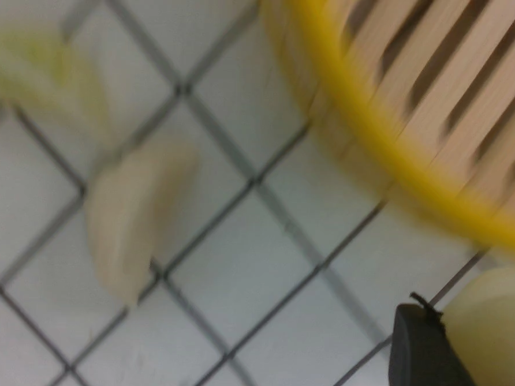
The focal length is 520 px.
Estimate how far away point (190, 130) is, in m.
0.18
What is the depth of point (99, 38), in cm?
17.6
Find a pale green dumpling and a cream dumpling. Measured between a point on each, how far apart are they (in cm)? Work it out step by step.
Pale green dumpling: at (509, 341), depth ≈ 11.0 cm
Cream dumpling: at (133, 219), depth ≈ 17.8 cm
Difference in the image plane ≈ 10.1 cm
Depth difference = 17.8 - 11.0 = 6.8 cm
Straight-line distance = √(difference in the image plane² + depth difference²) = √(10.1² + 6.8²) = 12.2 cm
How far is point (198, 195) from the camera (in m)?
0.19
